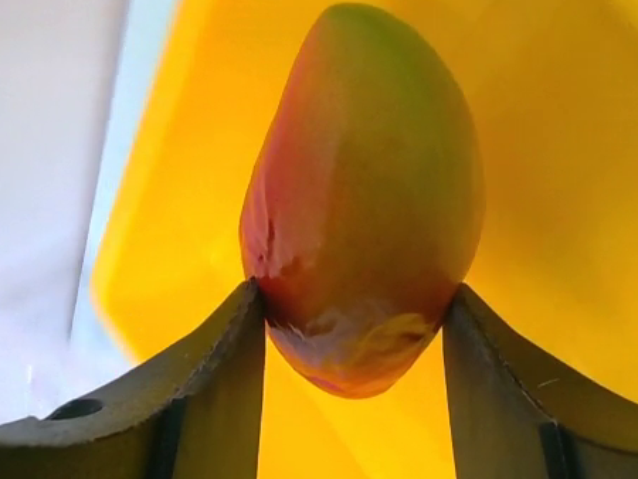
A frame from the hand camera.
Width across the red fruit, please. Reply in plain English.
5.5 centimetres, roughly.
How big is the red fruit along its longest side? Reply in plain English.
I'd say 8.3 centimetres.
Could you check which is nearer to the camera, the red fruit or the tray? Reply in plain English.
That would be the red fruit.
